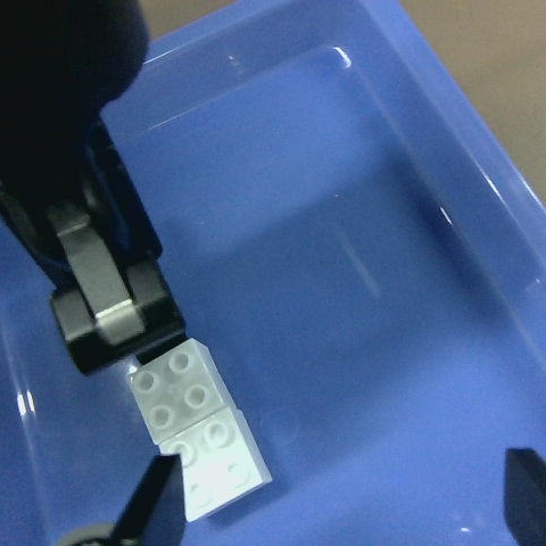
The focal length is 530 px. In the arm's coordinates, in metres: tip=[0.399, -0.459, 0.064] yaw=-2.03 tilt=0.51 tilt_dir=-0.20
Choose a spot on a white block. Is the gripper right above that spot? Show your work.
White block: at (224, 466)
Going straight down, the gripper lands at: (354, 469)
Error right in the image ≈ -0.050 m
Error up in the image ≈ 0.002 m
Image right, in the arm's axes = (cos(yaw), sin(yaw)) = (cos(-2.03), sin(-2.03)) = (-0.443, -0.896)
Image up, in the arm's axes = (-sin(yaw), cos(yaw)) = (0.896, -0.443)
Move = error right · image right + error up · image up = -0.050 · (-0.443, -0.896) + 0.002 · (0.896, -0.443) = (0.024, 0.044) m
New position = tip + move = (0.399, -0.459) + (0.024, 0.044) = (0.423, -0.415) m
Length of the move = √(0.024² + 0.044²) = 0.050 m
Lined up (within 0.02 m)? 0.050 ≥ 0.02, so no
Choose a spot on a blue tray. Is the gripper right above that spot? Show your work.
Blue tray: at (398, 315)
Going straight down, the gripper lands at: (354, 469)
Error right in the image ≈ 0.023 m
Error up in the image ≈ 0.064 m
Image right, in the arm's axes = (cos(yaw), sin(yaw)) = (cos(-2.03), sin(-2.03)) = (-0.443, -0.896)
Image up, in the arm's axes = (-sin(yaw), cos(yaw)) = (0.896, -0.443)
Move = error right · image right + error up · image up = 0.023 · (-0.443, -0.896) + 0.064 · (0.896, -0.443) = (0.047, -0.049) m
New position = tip + move = (0.399, -0.459) + (0.047, -0.049) = (0.446, -0.508) m
Length of the move = √(0.047² + (-0.049)²) = 0.068 m
Lined up (within 0.02 m)? 0.068 ≥ 0.02, so no
